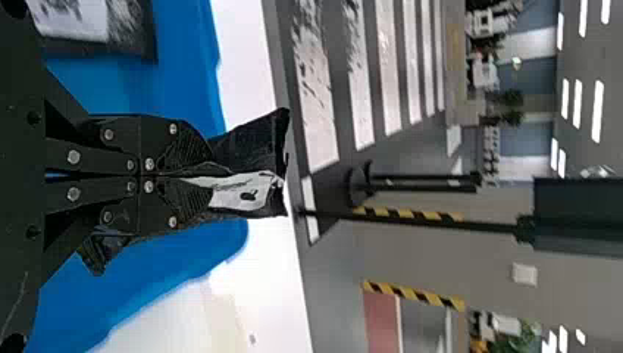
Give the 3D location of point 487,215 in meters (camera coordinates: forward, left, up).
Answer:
(2.153, -1.193, -0.274)

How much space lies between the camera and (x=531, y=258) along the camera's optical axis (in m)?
1.986

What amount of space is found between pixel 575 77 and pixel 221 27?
10446mm

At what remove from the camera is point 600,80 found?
243.71 inches

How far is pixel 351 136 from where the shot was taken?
99.60 inches

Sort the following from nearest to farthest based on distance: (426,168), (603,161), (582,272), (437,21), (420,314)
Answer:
(582,272) < (420,314) < (426,168) < (437,21) < (603,161)

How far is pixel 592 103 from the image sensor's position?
21.500 ft

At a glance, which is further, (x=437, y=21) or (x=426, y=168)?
(x=437, y=21)

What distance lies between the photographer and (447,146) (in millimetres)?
6235

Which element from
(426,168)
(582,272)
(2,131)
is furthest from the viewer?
(426,168)

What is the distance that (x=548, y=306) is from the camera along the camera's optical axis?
78.29 inches

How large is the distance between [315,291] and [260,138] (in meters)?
2.045

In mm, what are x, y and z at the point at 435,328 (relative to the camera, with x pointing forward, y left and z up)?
(5089, -1994, -2475)

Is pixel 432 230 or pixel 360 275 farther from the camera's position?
pixel 360 275

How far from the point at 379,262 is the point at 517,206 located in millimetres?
1077

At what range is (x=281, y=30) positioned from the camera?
1.744 m

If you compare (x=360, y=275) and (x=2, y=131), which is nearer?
(x=2, y=131)

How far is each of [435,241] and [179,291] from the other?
221.1 cm

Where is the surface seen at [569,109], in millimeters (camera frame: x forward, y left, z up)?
(8329, -6811, 1740)

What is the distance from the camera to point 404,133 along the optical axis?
12.327 feet

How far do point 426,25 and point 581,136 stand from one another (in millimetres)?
5624

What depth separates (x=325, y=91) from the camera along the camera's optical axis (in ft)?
7.114

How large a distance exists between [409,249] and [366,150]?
0.903m
